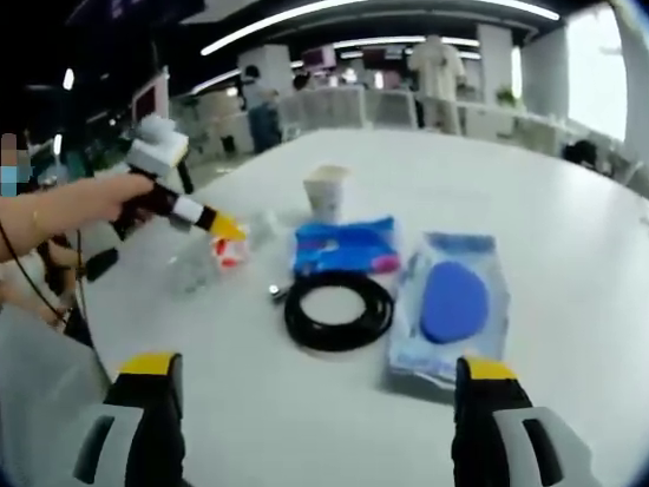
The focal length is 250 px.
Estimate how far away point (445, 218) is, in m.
0.365
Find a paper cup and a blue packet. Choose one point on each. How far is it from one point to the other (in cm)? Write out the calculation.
Paper cup: at (323, 185), depth ≈ 34.6 cm
Blue packet: at (361, 245), depth ≈ 31.5 cm
Offset across the image ≈ 9.7 cm
Depth offset = 34.6 - 31.5 = 3.1 cm
Distance = √(offset across the image² + depth offset²) = √(9.7² + 3.1²) = 10.2 cm
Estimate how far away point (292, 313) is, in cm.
25.1
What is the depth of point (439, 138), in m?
0.788
